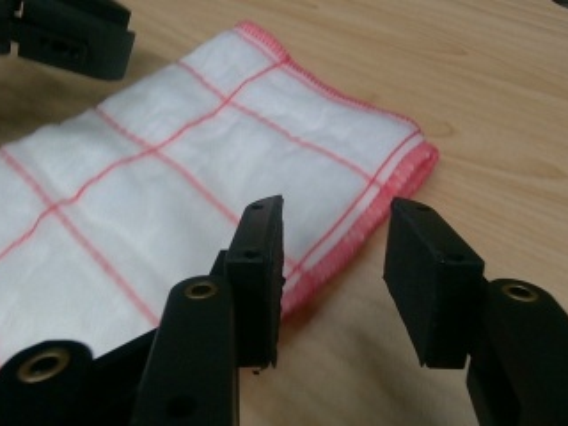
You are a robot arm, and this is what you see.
Give me the range from the camera to the cloth located at <142, 185>. [m] Format: JSON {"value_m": 0.152}
Give me the range from the camera to point <386, 366>. [m] Format: JSON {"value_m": 0.125}
Along the viewing direction, how far away is point <217, 311> (m)? Format: JSON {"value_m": 0.063}
Could you tell me how far apart the cloth located at <142, 185> and point <291, 304> really are (m)? Format: JSON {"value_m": 0.074}
